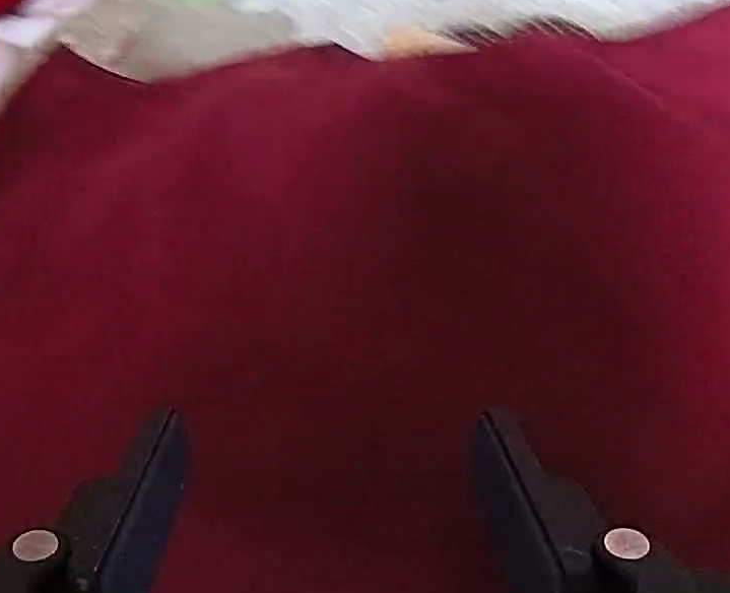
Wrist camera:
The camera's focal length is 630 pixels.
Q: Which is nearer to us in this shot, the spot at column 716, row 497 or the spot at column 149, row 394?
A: The spot at column 716, row 497
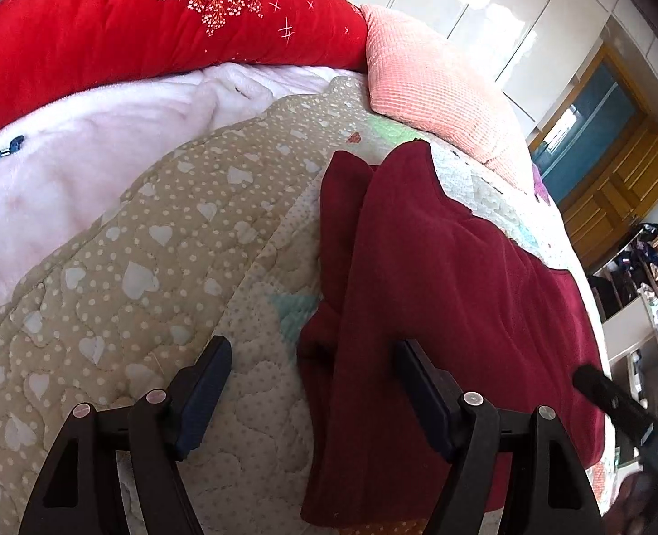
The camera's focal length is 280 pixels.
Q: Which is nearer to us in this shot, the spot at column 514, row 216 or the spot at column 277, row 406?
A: The spot at column 277, row 406
